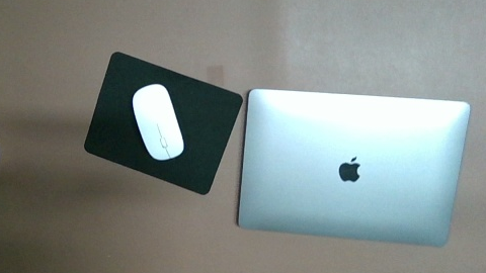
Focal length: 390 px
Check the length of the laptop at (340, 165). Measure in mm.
303
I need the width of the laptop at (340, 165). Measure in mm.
208
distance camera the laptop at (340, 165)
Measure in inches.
22.2
